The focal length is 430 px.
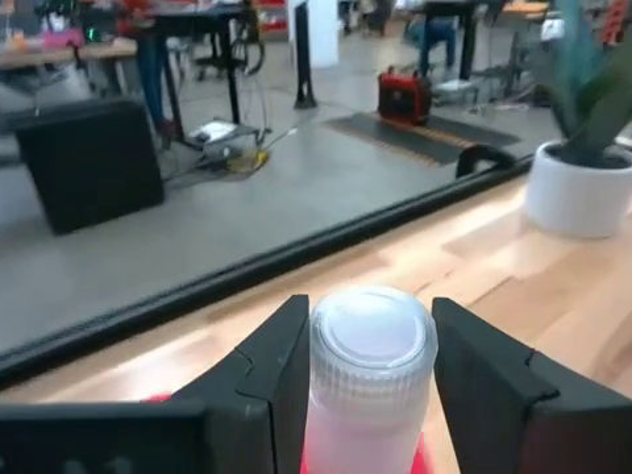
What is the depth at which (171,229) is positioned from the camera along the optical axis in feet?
7.301

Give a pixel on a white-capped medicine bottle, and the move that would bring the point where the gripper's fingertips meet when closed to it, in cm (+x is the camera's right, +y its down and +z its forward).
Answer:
(368, 362), offset (-0.3, 0.8, -1.5)

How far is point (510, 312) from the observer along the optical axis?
326mm

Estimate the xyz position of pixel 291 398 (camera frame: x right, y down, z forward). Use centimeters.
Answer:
(-0.4, 2.8, 7.5)

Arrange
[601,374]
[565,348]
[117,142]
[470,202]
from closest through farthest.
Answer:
[601,374] → [565,348] → [470,202] → [117,142]

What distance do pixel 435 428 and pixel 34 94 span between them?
309.6cm

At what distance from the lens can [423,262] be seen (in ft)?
1.288

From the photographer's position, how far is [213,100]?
4.215m

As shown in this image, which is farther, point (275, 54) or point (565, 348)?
point (275, 54)

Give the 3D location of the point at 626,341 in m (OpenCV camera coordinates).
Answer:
(0.222, 0.075, 0.293)

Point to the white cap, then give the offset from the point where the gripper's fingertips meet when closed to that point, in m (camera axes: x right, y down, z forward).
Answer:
(368, 328), offset (-0.002, 0.001, -0.010)

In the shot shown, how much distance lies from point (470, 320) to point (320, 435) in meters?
0.050

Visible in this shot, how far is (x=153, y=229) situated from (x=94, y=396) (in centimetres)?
208.4

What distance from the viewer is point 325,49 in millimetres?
5186

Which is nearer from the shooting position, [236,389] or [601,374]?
[236,389]

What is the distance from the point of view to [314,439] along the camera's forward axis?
0.111m

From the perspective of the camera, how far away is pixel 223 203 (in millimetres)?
2467

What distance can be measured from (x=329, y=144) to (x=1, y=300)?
90.18 inches

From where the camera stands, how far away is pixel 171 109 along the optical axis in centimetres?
316.2
